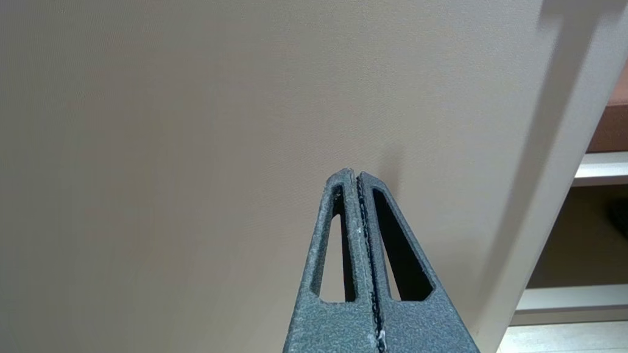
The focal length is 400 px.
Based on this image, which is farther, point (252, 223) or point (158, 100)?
point (252, 223)

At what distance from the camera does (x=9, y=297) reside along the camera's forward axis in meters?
0.579

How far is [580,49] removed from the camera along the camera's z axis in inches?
14.51

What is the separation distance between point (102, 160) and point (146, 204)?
0.070 m

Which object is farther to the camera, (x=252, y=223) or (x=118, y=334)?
(x=118, y=334)

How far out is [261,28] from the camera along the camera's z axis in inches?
13.91

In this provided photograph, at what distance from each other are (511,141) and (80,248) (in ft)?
1.786

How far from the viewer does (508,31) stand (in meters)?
0.358

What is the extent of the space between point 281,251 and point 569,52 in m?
0.387

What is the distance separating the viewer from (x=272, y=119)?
407mm

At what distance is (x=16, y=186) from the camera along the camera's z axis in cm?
45.5

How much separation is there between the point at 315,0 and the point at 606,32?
0.872 feet

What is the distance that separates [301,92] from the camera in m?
0.390

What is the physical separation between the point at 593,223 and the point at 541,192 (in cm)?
63.2

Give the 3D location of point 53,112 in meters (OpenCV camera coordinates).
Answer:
(-0.260, -0.063, 0.399)

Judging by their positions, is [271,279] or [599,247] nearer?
[271,279]

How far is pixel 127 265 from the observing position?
535 millimetres

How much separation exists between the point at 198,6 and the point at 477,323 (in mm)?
615

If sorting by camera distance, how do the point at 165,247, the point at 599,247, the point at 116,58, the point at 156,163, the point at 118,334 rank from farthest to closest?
the point at 599,247
the point at 118,334
the point at 165,247
the point at 156,163
the point at 116,58

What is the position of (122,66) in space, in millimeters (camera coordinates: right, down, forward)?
(-176, -101, 371)

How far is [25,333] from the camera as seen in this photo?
0.633m

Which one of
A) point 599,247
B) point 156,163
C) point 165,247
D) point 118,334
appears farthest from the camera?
point 599,247

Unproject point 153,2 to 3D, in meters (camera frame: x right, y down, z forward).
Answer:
(-0.134, -0.146, 0.340)
